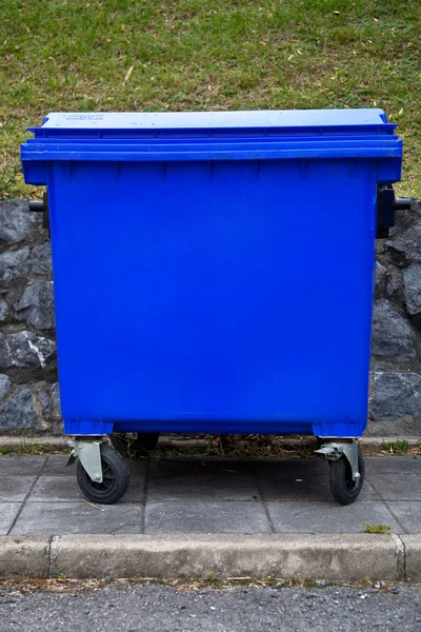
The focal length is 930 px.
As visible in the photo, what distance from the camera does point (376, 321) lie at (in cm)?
529

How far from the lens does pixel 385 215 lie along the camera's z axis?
4.06m

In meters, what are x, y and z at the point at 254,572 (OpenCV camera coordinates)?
(0.17, 1.01, 3.68)

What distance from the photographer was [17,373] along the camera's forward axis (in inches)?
210

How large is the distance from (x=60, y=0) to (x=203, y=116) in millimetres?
5074

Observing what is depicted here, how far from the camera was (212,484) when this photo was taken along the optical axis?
4590 millimetres

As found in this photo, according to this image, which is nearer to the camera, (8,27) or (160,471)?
(160,471)

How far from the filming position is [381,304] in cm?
531

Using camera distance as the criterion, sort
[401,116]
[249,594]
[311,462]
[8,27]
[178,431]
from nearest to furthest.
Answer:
[249,594] < [178,431] < [311,462] < [401,116] < [8,27]

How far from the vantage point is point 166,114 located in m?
4.30

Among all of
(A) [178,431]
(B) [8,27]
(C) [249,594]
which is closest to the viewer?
(C) [249,594]

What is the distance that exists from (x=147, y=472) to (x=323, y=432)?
107 cm

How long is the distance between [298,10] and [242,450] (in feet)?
15.7

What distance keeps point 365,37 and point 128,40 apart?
2.05 meters

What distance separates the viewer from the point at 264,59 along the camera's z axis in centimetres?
774

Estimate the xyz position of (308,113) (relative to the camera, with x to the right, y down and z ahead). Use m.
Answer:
(0.45, -0.92, 4.22)

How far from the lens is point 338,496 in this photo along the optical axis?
4.21 m

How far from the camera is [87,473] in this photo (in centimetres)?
422

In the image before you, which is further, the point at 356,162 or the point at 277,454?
the point at 277,454

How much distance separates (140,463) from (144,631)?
1.68 meters

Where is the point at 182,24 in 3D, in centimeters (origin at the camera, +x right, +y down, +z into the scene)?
(-25, -260, 830)

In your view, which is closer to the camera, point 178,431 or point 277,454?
point 178,431

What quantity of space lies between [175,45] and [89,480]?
482 centimetres
